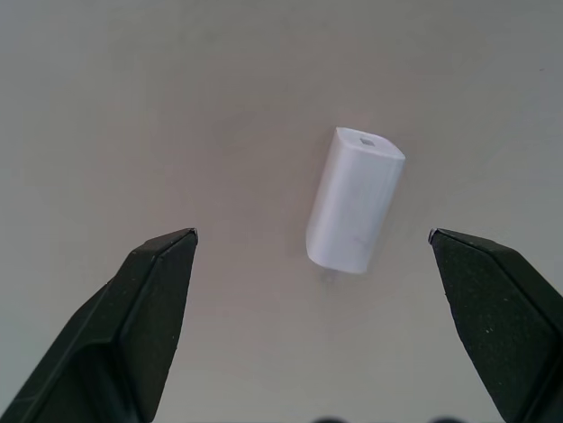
Let me know the depth of pixel x=293, y=80. Tell me briefly.
=> Pixel x=293, y=80 sits about 140 mm away.
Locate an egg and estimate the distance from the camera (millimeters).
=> No egg in view, so I can't say.
Compute the depth of the white charger in camera coordinates. Tell me briefly.
=> Around 136 mm.
